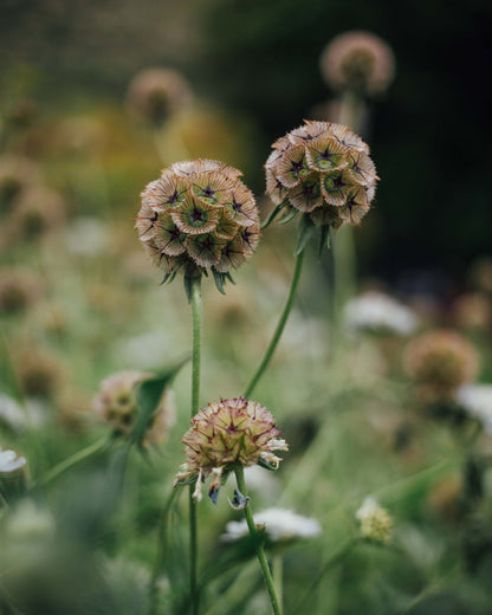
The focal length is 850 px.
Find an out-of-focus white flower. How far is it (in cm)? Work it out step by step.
Pixel: (276, 526)
Edge pixels: (226, 528), (319, 525)
Size in pixels = √((319 - 226)² + (528 - 525)²) = 93 px
Real size ≈ 2.7 cm
Depth = focal length × real size / size in pixels = 850 × 2.7 / 93 = 24.7 cm
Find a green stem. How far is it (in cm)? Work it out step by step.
Pixel: (194, 410)
Edge pixels: (194, 614), (196, 278)
Size in pixels = √((196 - 194)² + (614 - 278)²) = 336 px
Real size ≈ 8.3 cm
Depth = focal length × real size / size in pixels = 850 × 8.3 / 336 = 21.0 cm
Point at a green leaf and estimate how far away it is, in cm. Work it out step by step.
Pixel: (151, 397)
Edge pixels: (131, 441), (186, 357)
Size in pixels = √((186 - 131)² + (441 - 357)²) = 100 px
Real size ≈ 2.5 cm
Depth = focal length × real size / size in pixels = 850 × 2.5 / 100 = 21.2 cm
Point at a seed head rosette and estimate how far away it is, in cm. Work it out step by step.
Pixel: (199, 220)
Edge pixels: (149, 183), (247, 258)
Size in pixels = √((247 - 149)² + (258 - 183)²) = 123 px
Real size ≈ 3.1 cm
Depth = focal length × real size / size in pixels = 850 × 3.1 / 123 = 21.4 cm
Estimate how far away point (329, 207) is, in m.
0.221
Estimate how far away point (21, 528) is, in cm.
17.4
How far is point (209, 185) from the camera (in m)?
0.215
